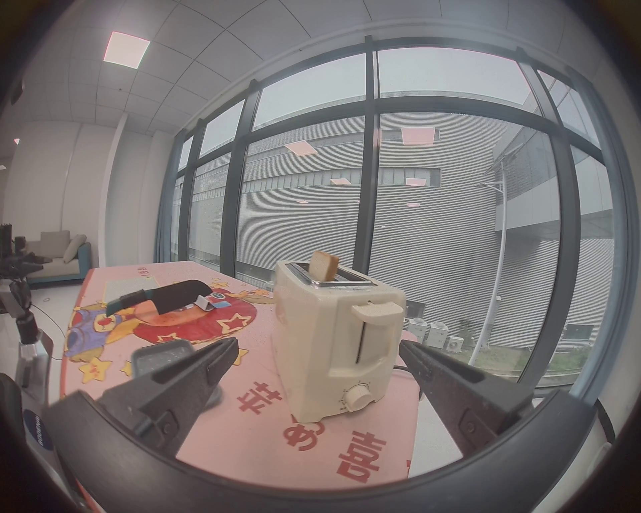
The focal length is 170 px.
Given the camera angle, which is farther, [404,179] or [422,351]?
[404,179]

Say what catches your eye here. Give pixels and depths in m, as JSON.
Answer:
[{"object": "toaster", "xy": [333, 334], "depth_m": 0.151}]

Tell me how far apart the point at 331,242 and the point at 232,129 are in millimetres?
2048

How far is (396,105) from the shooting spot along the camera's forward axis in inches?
35.78

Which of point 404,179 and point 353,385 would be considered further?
point 404,179

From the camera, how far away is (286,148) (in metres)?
1.436

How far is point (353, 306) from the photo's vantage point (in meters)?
0.156

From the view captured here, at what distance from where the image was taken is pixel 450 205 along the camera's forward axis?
2.838 feet

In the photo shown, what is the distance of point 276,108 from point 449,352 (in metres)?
2.652

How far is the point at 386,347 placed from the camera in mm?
181

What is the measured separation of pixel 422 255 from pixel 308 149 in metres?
1.200

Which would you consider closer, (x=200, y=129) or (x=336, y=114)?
(x=336, y=114)

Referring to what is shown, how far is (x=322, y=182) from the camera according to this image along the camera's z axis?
1278mm

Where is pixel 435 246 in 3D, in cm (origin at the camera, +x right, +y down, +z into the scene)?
(69.5, -5.7, 92.5)

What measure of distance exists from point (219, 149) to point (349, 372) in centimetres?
271.2

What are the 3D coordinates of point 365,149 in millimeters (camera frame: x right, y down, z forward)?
(295, -700, 1014)

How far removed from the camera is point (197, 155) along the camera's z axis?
228.2cm

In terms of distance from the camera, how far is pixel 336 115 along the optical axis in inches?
44.89
